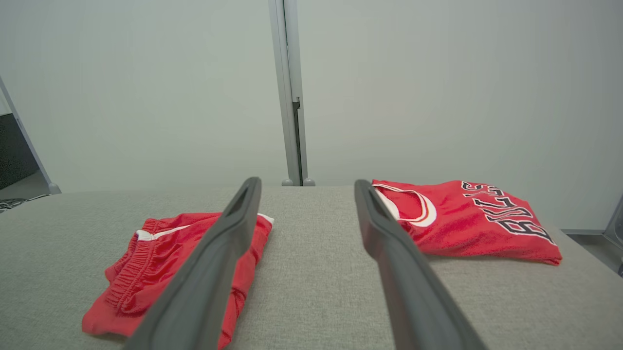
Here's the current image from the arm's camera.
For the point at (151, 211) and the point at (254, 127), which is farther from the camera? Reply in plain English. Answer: Depth comparison of the point at (151, 211) and the point at (254, 127): the farther is the point at (254, 127).
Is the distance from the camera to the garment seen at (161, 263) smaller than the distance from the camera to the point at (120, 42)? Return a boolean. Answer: true
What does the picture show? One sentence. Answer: Two gripper fingers reach over a grey surface with a crumpled red garment on the left and a folded red jersey on the right.
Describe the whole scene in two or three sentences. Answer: Two red pieces of clothing with white details lie on a grey surface, one on each side of a robot gripper's grey fingers. The one on the right has white lettering with dark outlines. Behind them are pale, plain panels with a vertical metal post between them.
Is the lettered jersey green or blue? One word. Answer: Red
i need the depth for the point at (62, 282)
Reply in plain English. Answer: The point at (62, 282) lies at roughly 26.9 cm from the camera.
